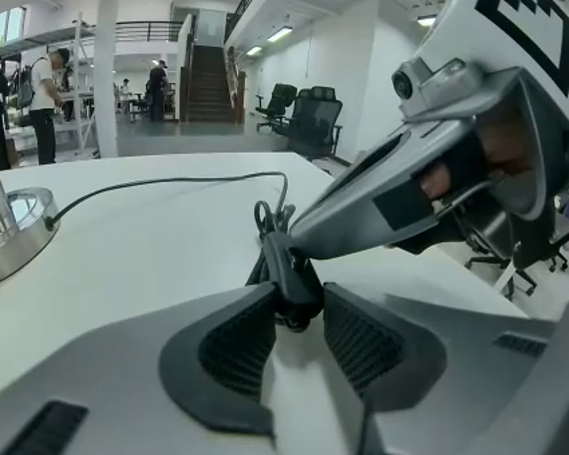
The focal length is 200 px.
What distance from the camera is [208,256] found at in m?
0.172

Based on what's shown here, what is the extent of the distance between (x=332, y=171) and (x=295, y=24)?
3.747 meters

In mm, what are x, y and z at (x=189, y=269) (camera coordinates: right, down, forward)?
(-76, 35, 156)

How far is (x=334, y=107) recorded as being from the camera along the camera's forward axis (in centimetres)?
207.7

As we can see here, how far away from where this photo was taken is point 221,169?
0.340 metres

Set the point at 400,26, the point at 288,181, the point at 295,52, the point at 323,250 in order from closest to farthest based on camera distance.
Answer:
the point at 323,250 < the point at 288,181 < the point at 400,26 < the point at 295,52

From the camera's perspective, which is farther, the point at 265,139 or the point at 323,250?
the point at 265,139

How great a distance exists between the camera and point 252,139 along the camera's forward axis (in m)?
3.307

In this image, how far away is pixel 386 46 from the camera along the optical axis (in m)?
2.031

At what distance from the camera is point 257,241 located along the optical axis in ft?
0.643

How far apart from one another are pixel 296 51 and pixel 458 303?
522.5 cm

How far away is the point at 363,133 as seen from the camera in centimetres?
273.7

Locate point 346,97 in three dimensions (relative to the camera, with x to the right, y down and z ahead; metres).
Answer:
(0.992, -2.073, 2.704)

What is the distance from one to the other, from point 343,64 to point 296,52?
5.734 feet

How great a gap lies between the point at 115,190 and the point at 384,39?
3.627 meters

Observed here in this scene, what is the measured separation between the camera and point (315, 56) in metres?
3.030

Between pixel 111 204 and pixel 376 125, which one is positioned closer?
pixel 111 204

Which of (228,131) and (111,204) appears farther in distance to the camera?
(228,131)

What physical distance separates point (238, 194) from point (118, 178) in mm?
206

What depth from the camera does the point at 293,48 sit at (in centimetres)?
351.6

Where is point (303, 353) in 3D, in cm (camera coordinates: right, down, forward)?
(1.1, 7.8, 11.7)

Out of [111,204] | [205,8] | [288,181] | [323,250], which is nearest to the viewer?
[323,250]

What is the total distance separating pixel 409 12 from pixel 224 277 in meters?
4.260
